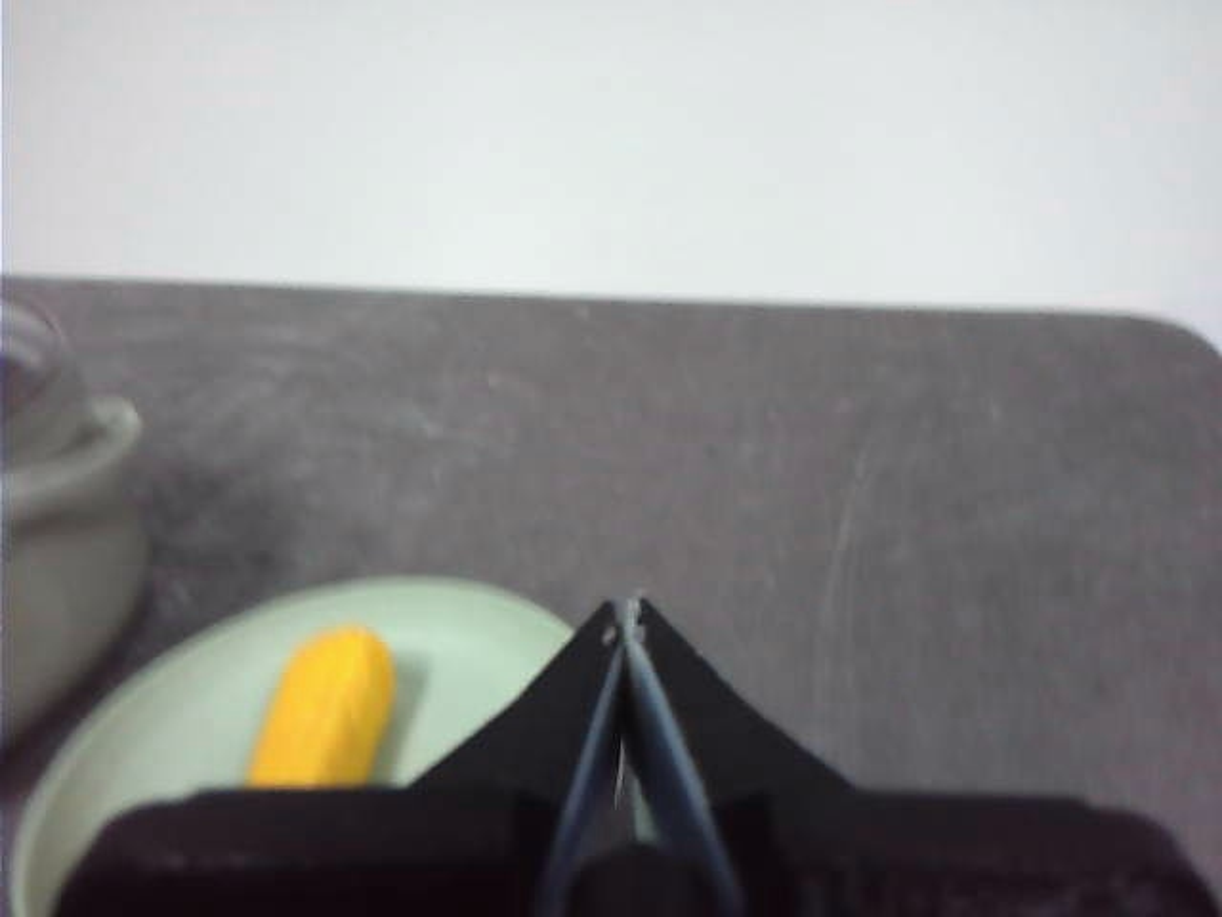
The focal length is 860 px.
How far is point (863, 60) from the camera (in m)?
0.668
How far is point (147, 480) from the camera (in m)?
0.526
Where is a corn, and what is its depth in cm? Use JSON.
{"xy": [329, 715], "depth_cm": 30.6}
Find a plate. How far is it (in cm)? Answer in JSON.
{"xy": [176, 730], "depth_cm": 34.0}
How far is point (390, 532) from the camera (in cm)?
47.2
